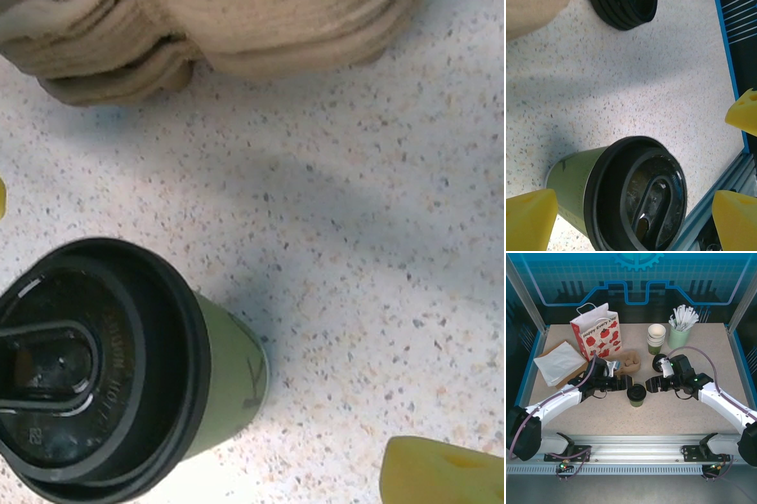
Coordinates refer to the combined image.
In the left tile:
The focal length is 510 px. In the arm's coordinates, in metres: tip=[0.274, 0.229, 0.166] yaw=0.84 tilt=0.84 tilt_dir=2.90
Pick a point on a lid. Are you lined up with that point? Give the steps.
Lid: at (87, 373)
Where the gripper would land if it went straight down: (348, 428)
Error right in the image: about -0.053 m
Error up in the image: about 0.020 m
Image right, in the arm's axes = (cos(yaw), sin(yaw)) = (cos(0.84), sin(0.84)) = (0.667, 0.745)
Image up, in the arm's axes = (-sin(yaw), cos(yaw)) = (-0.745, 0.667)
Move = error right * image right + error up * image up = -0.053 * (0.667, 0.745) + 0.020 * (-0.745, 0.667) = (-0.050, -0.026) m
New position = tip + move = (0.274, 0.229) + (-0.050, -0.026) = (0.224, 0.203) m
Length of the move = sqrt((-0.050)^2 + (-0.026)^2) = 0.056 m
Lined up (within 0.02 m)? 0.056 >= 0.02, so no
